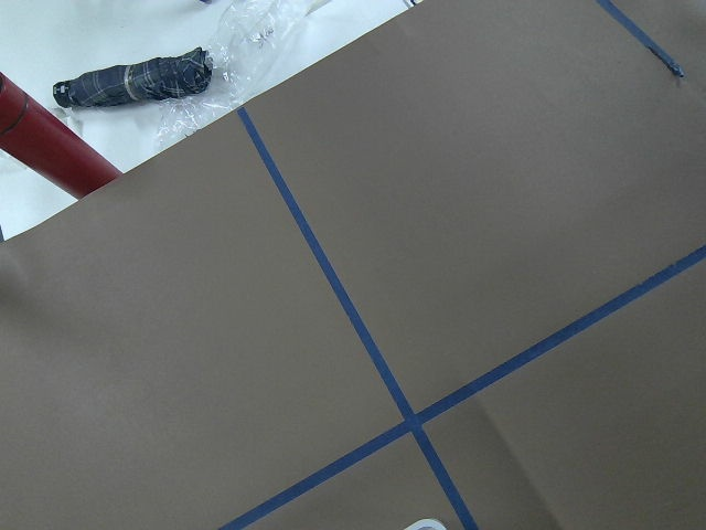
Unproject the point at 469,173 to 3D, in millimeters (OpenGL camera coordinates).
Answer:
(116, 94, -514)

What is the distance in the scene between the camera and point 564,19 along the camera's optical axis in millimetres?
551

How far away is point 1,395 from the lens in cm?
53.1

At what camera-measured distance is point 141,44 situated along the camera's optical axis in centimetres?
79.3

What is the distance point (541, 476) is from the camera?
415 mm

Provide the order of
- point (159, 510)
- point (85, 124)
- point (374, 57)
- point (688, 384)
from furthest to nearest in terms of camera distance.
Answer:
1. point (85, 124)
2. point (374, 57)
3. point (159, 510)
4. point (688, 384)

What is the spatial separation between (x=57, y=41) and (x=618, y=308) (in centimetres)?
90.8

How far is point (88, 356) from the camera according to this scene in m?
0.527

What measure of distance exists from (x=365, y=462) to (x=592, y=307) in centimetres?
24.0

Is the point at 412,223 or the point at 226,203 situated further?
the point at 226,203

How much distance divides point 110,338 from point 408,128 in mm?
379

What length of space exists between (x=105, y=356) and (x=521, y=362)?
0.406 metres

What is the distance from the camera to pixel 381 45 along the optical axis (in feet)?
1.919

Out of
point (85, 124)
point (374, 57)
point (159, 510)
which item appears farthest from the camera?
point (85, 124)

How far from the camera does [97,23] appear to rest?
830 millimetres

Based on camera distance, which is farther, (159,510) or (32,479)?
(32,479)

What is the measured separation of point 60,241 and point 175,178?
5.91 inches

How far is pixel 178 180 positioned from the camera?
57.7 centimetres

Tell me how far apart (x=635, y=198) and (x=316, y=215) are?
1.002ft

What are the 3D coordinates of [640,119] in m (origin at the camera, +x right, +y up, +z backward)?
(0.279, 0.144, -0.498)

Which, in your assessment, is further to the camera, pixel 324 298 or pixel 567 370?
pixel 324 298

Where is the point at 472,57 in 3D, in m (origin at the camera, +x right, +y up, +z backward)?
(0.129, 0.228, -0.556)

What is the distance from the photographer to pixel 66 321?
0.545 metres
